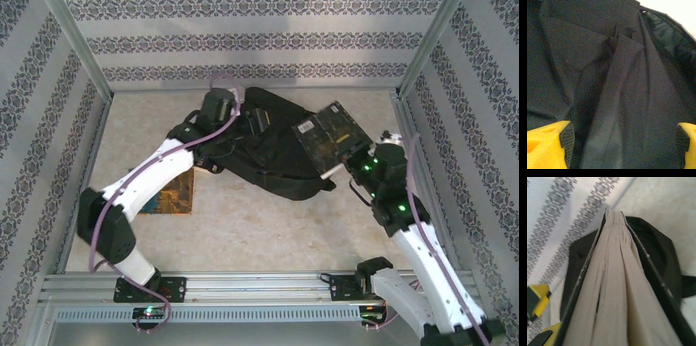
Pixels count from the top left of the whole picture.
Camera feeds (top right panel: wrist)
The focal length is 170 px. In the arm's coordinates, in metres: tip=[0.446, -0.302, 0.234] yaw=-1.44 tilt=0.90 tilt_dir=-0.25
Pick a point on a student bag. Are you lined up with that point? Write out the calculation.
Student bag: pixel (595, 66)
Where the gripper would land if it went straight down: (585, 131)
Error right in the picture ≈ 0.005 m
Error up in the picture ≈ 0.070 m
Picture right, in the arm's axes = (cos(yaw), sin(yaw)) = (cos(-1.44), sin(-1.44)) = (0.130, -0.991)
Picture up, in the arm's axes = (-sin(yaw), cos(yaw)) = (0.991, 0.130)
Move = error right × picture right + error up × picture up = 0.005 × (0.130, -0.991) + 0.070 × (0.991, 0.130) = (0.070, 0.004) m
Goal = tip + move = (0.446, -0.302) + (0.070, 0.004) = (0.516, -0.298) m
Length of the move = √(0.070² + 0.004²) = 0.070 m
Lined up (within 0.02 m)? 0.070 ≥ 0.02, so no
